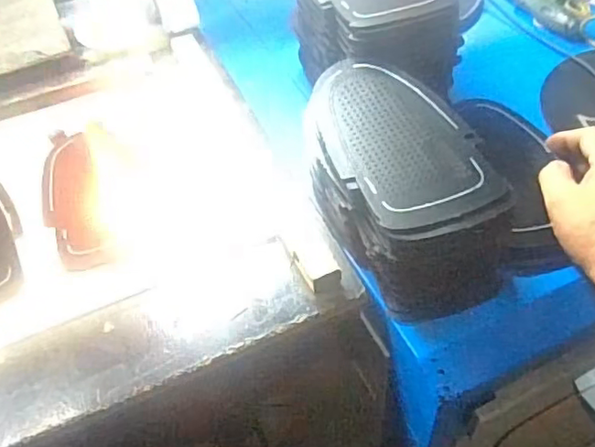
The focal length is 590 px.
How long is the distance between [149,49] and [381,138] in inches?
12.21

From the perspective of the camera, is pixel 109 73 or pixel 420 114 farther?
pixel 109 73

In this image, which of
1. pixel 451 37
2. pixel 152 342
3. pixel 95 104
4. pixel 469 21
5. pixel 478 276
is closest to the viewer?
pixel 152 342

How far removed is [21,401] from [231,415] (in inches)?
11.09

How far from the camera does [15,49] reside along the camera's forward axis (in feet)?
1.912

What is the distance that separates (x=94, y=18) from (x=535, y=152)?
447 mm

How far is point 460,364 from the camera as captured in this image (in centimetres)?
42.9

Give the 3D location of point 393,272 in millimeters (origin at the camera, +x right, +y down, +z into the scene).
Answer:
(70, 36, 433)

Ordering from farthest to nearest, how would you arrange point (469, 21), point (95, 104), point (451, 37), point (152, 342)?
1. point (469, 21)
2. point (95, 104)
3. point (451, 37)
4. point (152, 342)

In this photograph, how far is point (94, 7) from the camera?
60.6 cm

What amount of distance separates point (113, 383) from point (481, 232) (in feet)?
0.940

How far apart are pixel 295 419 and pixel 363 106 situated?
36.2 centimetres

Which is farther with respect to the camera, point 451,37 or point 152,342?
point 451,37

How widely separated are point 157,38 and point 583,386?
0.505m

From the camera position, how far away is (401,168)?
0.408 meters

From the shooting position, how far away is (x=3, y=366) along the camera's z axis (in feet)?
1.338

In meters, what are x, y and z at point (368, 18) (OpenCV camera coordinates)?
(0.057, -0.163, 0.473)

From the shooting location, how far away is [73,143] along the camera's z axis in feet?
1.818

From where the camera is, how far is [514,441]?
3.356ft

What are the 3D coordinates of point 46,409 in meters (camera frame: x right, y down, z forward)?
(-0.164, 0.121, 0.387)

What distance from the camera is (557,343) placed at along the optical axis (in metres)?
0.460

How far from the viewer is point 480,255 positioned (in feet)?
1.479

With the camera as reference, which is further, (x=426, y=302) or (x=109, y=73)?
(x=109, y=73)
